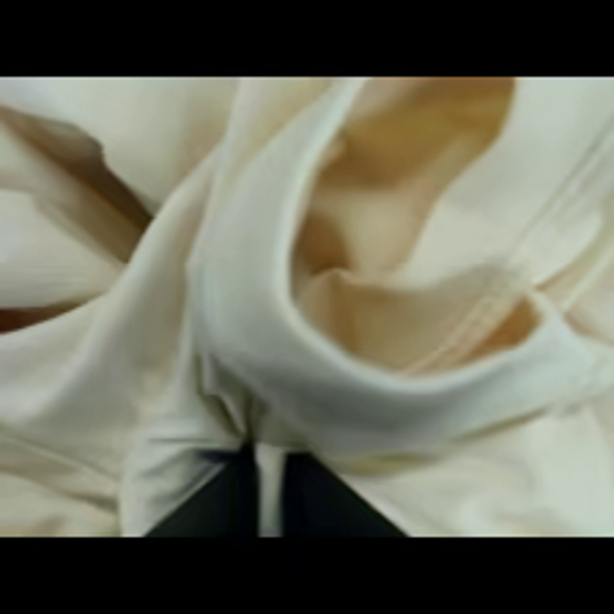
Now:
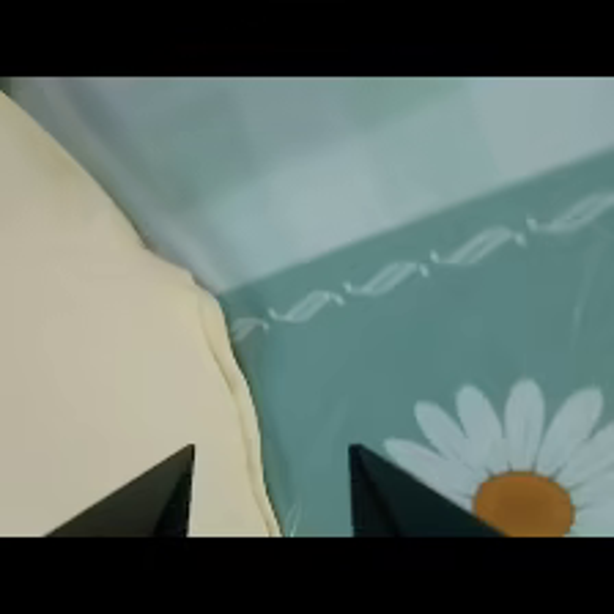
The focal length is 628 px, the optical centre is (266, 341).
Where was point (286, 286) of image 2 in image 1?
out of view
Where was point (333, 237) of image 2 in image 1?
out of view
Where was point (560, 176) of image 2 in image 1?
out of view
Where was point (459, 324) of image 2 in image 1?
out of view
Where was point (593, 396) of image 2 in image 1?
out of view
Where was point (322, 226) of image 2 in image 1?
out of view
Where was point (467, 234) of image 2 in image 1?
out of view
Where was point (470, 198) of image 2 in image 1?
out of view
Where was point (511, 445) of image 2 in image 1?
out of view
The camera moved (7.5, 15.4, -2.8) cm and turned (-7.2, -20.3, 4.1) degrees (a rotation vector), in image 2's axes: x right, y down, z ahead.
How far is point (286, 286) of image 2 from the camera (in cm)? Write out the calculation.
Same point in image 1: out of view, so can't triangulate
Estimated depth ≈ 27.5 cm
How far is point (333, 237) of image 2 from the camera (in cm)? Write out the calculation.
Same point in image 1: out of view, so can't triangulate
Estimated depth ≈ 26.1 cm
